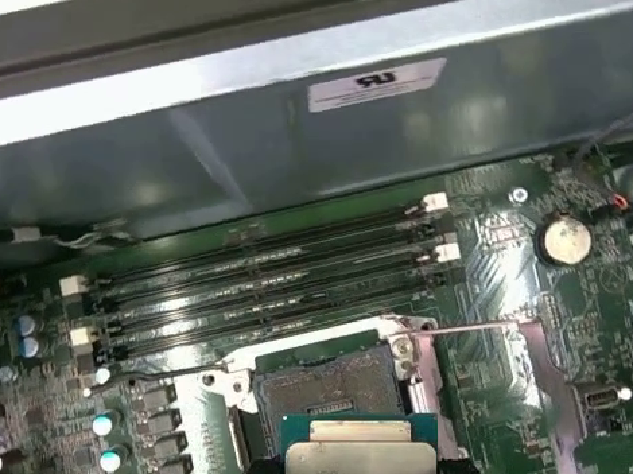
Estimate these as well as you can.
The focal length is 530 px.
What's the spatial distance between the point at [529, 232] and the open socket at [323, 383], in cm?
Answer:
Straight line: 11.0 centimeters.
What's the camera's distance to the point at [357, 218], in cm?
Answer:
Its depth is about 22.8 centimeters.
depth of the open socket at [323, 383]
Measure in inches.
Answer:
It's about 8.6 inches away.
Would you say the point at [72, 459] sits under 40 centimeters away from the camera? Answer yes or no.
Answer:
Yes.
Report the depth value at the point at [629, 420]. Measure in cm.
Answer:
Depth: 22.0 centimeters.
